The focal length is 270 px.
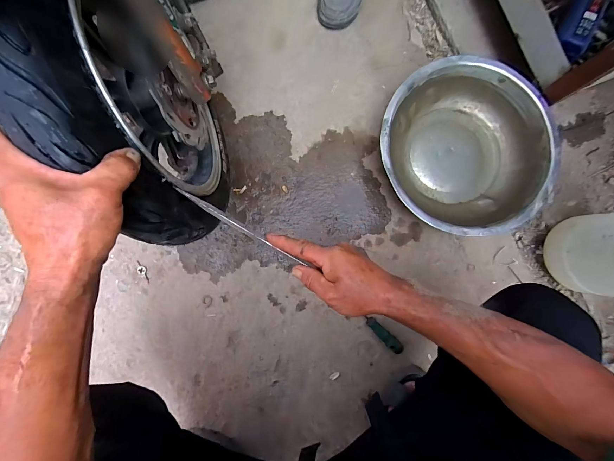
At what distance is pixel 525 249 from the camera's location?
675 millimetres

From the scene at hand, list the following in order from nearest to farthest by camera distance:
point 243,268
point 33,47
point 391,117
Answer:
point 33,47 < point 391,117 < point 243,268

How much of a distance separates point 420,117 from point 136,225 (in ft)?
2.068

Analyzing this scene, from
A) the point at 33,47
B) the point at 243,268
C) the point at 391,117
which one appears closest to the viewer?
the point at 33,47

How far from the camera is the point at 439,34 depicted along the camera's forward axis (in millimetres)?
715

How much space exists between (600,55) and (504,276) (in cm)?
45.7

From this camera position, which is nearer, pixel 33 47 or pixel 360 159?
pixel 33 47

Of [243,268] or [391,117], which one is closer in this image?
[391,117]

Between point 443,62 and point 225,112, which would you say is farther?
point 225,112

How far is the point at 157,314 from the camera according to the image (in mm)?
615

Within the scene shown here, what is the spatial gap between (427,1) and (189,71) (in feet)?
2.370

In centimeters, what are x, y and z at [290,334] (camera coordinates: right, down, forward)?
(-3.6, 23.7, 62.1)

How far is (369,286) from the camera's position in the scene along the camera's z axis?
0.989ft

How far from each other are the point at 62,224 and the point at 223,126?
510mm

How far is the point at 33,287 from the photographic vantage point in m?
0.203

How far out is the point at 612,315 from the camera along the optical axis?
0.647 meters

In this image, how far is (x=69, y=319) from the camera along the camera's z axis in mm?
214

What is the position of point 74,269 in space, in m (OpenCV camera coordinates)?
(-0.179, 0.030, 0.211)

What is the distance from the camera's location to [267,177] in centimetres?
64.2

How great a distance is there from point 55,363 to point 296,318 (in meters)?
0.459

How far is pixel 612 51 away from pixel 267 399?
912 millimetres

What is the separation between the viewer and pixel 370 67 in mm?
685

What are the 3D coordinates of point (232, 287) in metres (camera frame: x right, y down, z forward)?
(-0.168, 0.130, 0.622)
